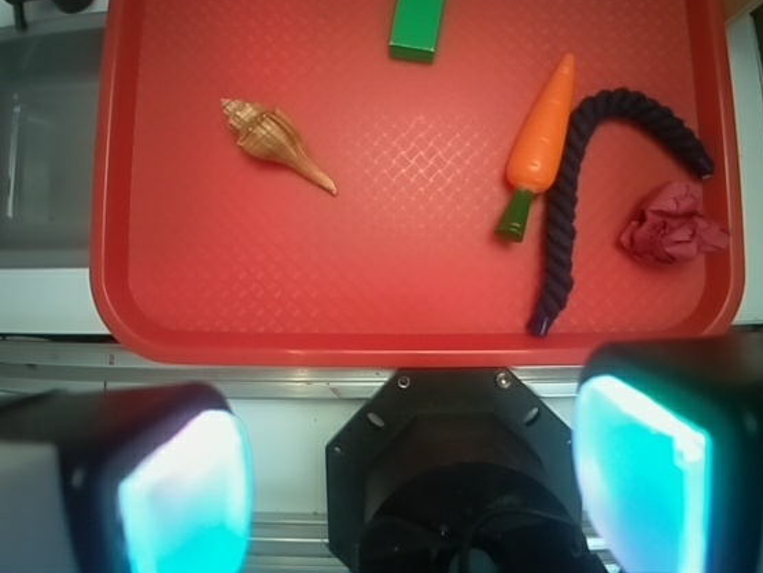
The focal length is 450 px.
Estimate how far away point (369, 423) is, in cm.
26.4
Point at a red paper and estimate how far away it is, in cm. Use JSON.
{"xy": [671, 226], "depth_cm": 26.0}
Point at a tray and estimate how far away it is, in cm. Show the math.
Pixel: (413, 329)
Endpoints: (98, 140), (733, 140)
Size in pixels = 733 - 98 = 635 px
Real size ≈ 40.9 cm
Distance = focal length × real size / size in pixels = 450 × 40.9 / 635 = 29.0 cm
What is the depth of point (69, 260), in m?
0.288
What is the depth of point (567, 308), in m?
0.287
